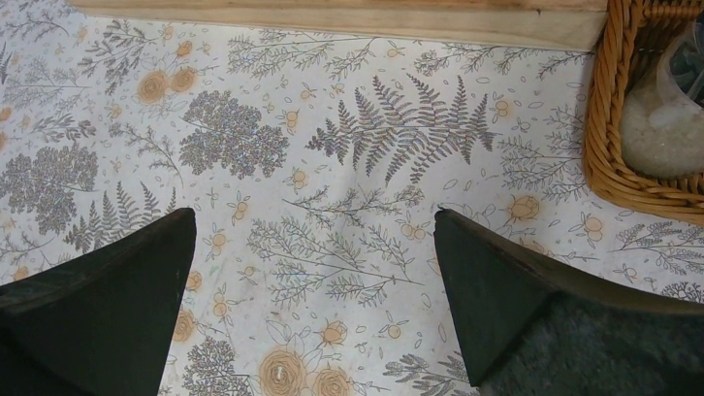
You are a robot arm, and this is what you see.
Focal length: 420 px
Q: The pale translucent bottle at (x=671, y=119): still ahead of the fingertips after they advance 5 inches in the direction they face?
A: No
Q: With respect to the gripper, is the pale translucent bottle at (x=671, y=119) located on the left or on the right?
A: Right
